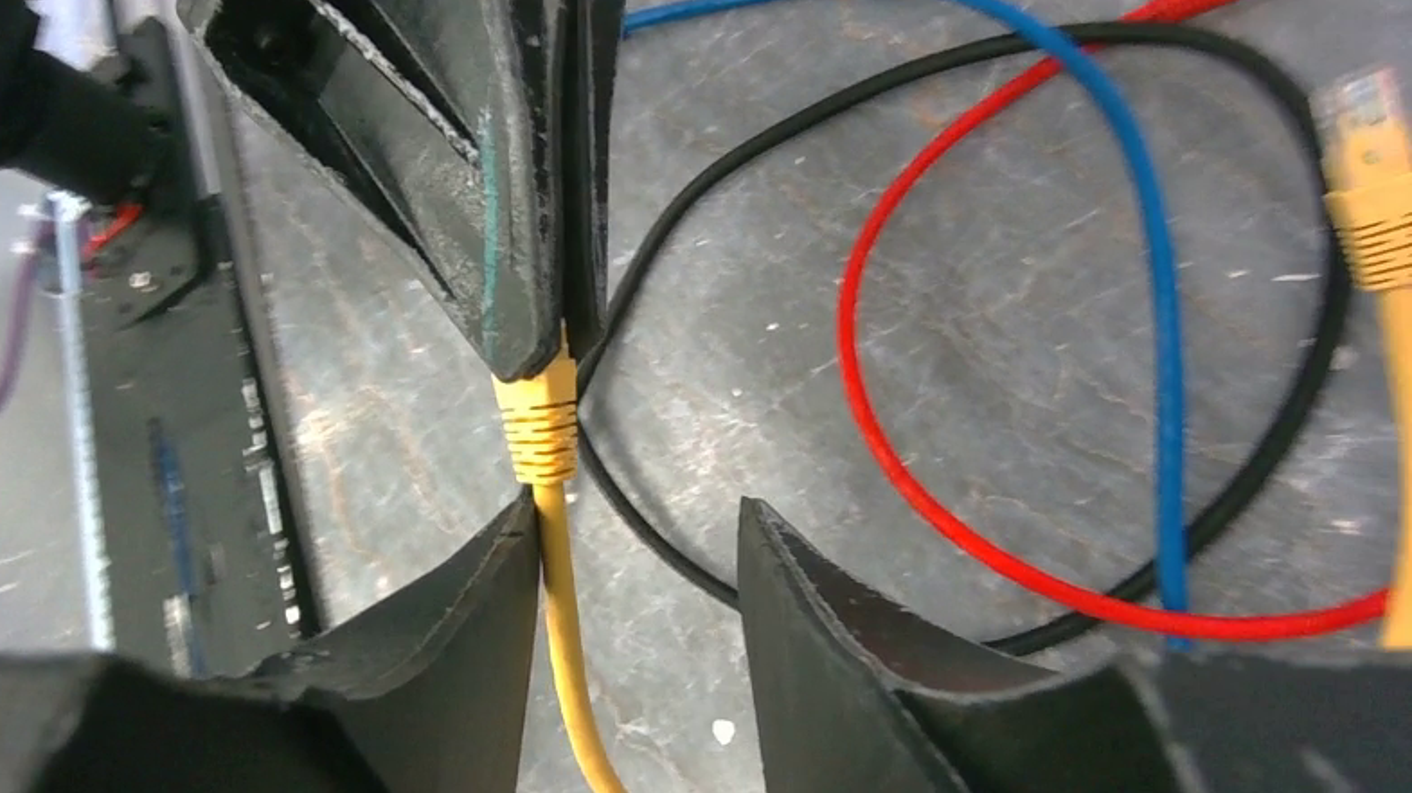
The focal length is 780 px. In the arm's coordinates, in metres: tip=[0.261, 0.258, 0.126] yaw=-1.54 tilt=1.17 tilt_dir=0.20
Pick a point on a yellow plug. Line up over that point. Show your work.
Yellow plug: pixel (1371, 144)
Where the gripper would land: (771, 560)
Error right in the image ≈ 0.138 m
Error up in the image ≈ 0.070 m
Image right, in the arm's axes = (cos(yaw), sin(yaw)) = (cos(-1.54), sin(-1.54)) = (0.031, -1.000)
Image up, in the arm's axes = (-sin(yaw), cos(yaw)) = (1.000, 0.031)
Move = error right · image right + error up · image up = 0.138 · (0.031, -1.000) + 0.070 · (1.000, 0.031) = (0.074, -0.136) m
Goal = tip + move = (0.261, 0.258) + (0.074, -0.136) = (0.335, 0.122) m
Distance to move = √(0.074² + (-0.136)²) = 0.155 m
Lined up before the move (within 0.02 m)? 0.155 ≥ 0.02, so no
